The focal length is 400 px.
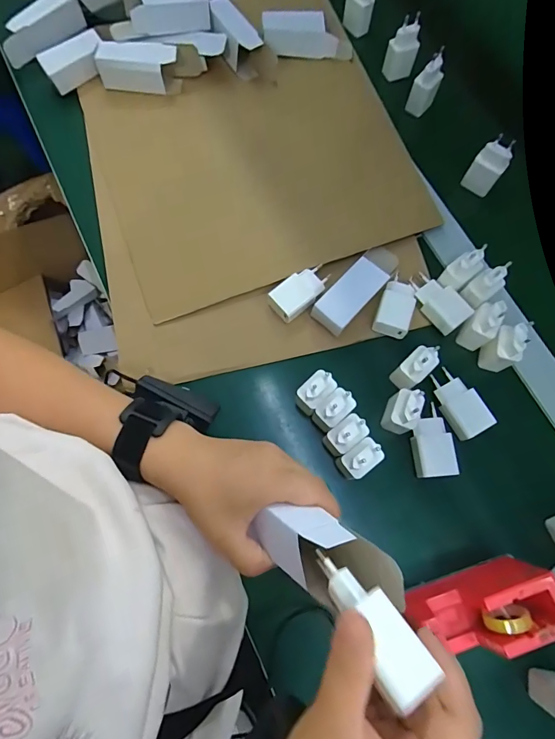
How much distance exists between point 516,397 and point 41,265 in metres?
0.960

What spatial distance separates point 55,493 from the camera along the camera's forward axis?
0.675ft

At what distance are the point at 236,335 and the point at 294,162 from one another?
12.17 inches

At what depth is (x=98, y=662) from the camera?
0.577 ft

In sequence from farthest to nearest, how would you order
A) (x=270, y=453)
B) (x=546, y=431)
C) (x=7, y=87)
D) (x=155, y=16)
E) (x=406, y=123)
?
(x=7, y=87) > (x=406, y=123) > (x=155, y=16) > (x=546, y=431) > (x=270, y=453)

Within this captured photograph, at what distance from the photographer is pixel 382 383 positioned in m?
0.486

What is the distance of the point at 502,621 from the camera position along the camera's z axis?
35.0cm

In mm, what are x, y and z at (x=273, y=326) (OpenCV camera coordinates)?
(-5, -51, 476)

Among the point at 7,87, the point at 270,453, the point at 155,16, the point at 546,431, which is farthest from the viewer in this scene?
the point at 7,87

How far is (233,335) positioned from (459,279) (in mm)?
271

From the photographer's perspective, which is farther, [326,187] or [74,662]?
[326,187]

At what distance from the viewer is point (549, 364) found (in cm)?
49.5

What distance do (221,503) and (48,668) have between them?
0.391ft

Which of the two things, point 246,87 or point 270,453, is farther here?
point 246,87

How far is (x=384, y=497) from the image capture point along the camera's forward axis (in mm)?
450

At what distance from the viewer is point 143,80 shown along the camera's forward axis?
547 mm

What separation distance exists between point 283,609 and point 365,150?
60.1cm

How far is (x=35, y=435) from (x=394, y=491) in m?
0.366

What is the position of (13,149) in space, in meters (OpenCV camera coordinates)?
(-0.825, -0.686, 1.246)

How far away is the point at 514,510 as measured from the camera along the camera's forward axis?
1.431 ft

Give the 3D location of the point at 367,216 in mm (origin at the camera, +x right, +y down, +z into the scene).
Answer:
(139, -238, 618)

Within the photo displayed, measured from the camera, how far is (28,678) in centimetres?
15.1

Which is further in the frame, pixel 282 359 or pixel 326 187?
pixel 326 187
